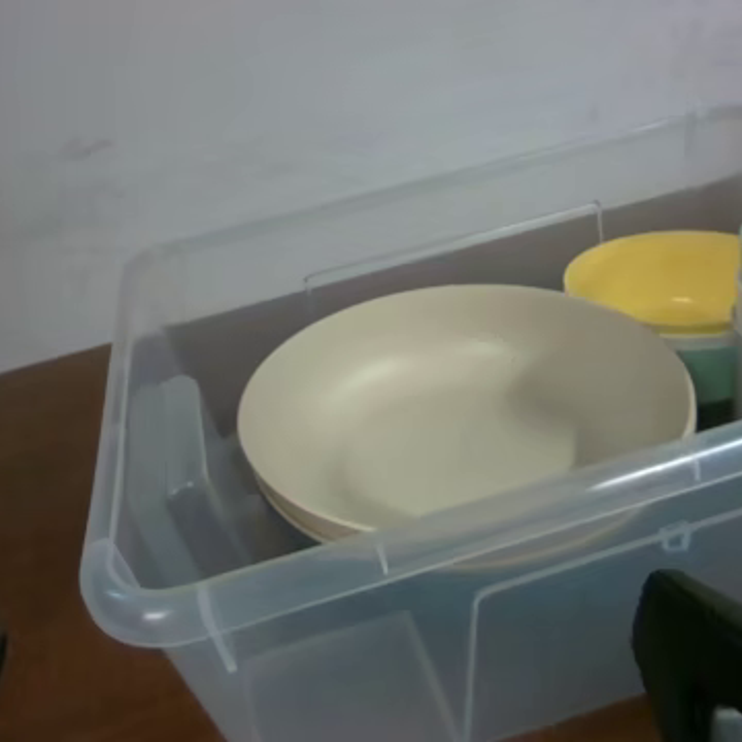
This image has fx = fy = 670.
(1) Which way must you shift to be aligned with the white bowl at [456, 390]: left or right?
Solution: right
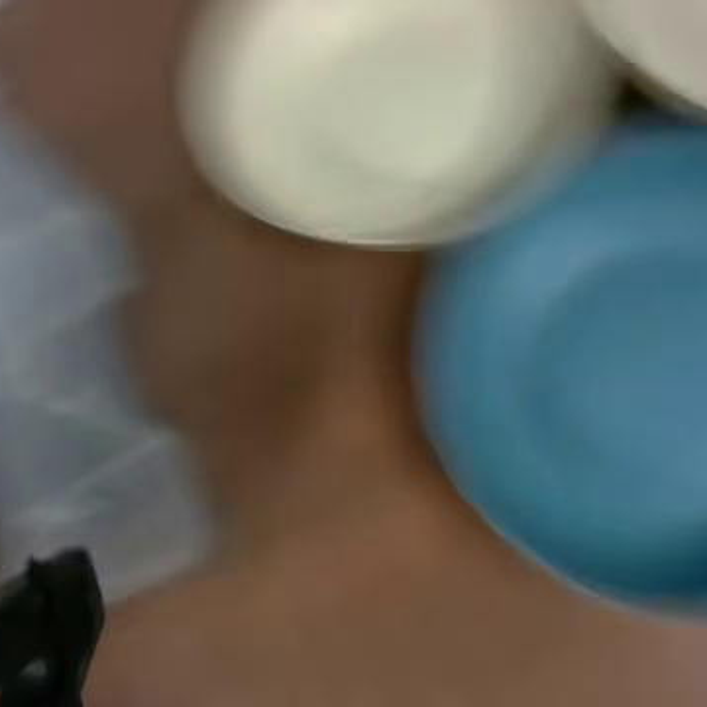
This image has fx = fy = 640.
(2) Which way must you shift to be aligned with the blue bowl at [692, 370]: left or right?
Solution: right
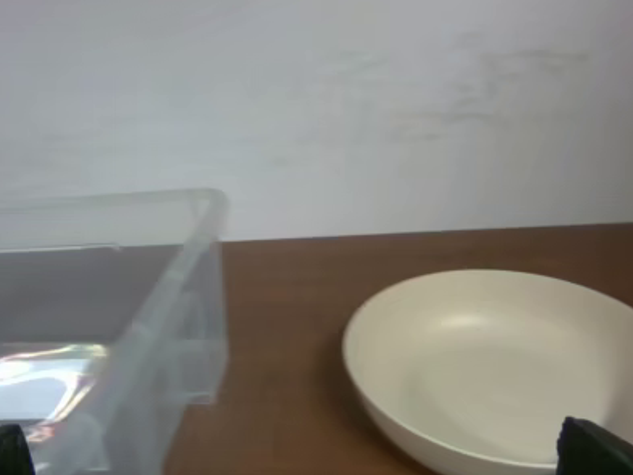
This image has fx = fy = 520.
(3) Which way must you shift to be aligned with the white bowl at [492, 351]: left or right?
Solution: right
